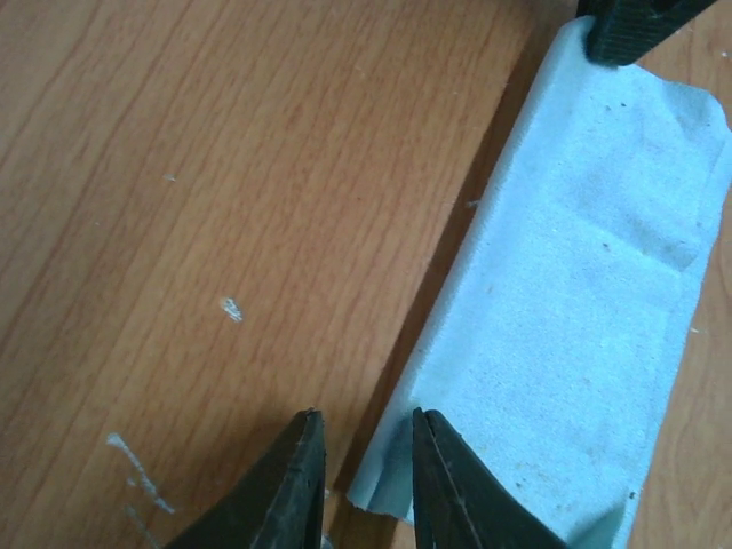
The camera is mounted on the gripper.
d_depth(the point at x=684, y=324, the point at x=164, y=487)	0.026 meters
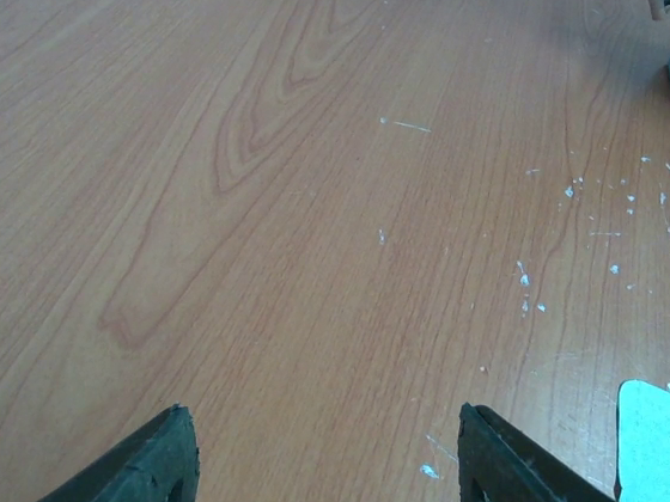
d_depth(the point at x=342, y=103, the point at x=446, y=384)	0.090 meters
